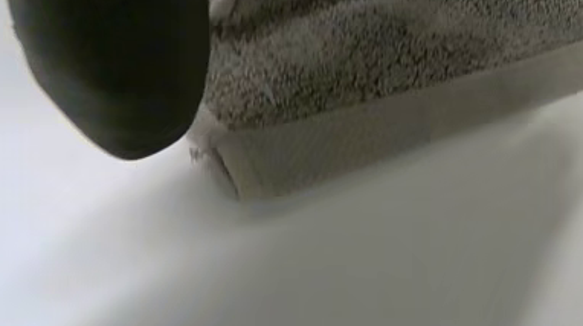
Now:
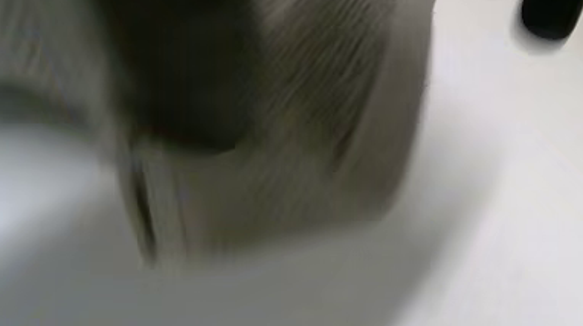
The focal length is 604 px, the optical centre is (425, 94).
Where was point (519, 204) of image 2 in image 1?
out of view
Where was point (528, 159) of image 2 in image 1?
out of view
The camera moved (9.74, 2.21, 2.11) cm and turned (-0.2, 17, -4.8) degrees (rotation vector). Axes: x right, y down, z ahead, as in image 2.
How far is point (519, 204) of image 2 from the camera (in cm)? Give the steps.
Match in image 1: out of view, so can't triangulate
Depth by eye ≈ 27.4 cm
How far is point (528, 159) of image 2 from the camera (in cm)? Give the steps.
Match in image 1: out of view, so can't triangulate
Depth by eye ≈ 30.9 cm
